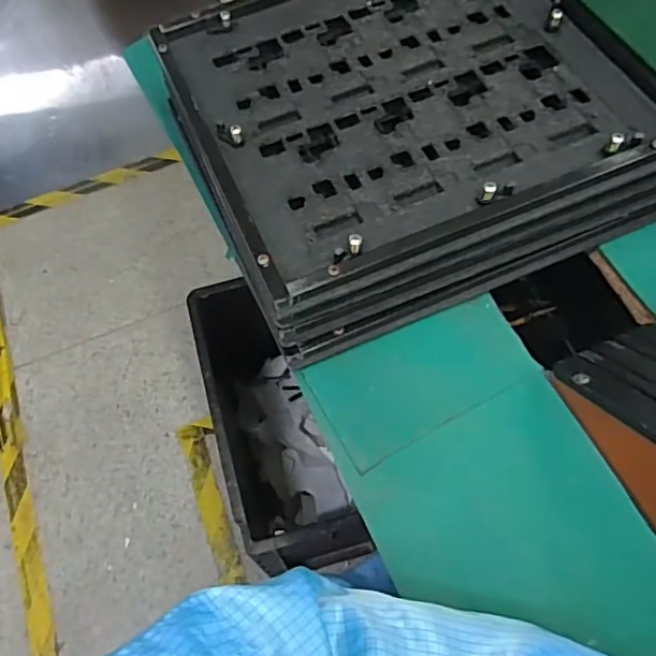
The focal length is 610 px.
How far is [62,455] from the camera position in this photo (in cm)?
109.7

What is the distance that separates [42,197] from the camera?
136.3cm

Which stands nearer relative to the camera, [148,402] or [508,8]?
[508,8]

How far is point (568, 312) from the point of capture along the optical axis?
708mm

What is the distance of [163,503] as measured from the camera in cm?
106.0

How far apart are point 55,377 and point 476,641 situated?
3.448 ft

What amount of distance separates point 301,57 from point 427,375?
252 mm

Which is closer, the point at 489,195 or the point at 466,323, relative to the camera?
the point at 489,195

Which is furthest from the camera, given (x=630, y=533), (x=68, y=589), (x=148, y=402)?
(x=148, y=402)

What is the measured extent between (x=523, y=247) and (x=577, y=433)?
0.124m

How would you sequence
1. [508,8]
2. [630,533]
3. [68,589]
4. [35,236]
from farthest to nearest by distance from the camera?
[35,236] → [68,589] → [508,8] → [630,533]

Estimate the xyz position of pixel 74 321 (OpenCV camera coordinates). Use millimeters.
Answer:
(-524, -13, 1212)

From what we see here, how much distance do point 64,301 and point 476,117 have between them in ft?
3.406

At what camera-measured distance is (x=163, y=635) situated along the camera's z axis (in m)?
0.248

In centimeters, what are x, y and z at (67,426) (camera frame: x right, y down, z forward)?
(-49.9, 18.9, 112.1)

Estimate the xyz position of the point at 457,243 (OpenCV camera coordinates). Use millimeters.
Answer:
(77, -51, 377)

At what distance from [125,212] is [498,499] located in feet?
3.853

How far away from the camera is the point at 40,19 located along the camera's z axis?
1.642 meters

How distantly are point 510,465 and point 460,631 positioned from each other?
0.116 metres

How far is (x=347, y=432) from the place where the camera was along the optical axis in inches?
15.70

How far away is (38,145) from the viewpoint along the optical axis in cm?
142.6

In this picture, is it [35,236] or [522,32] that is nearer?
[522,32]

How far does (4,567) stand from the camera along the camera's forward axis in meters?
1.012
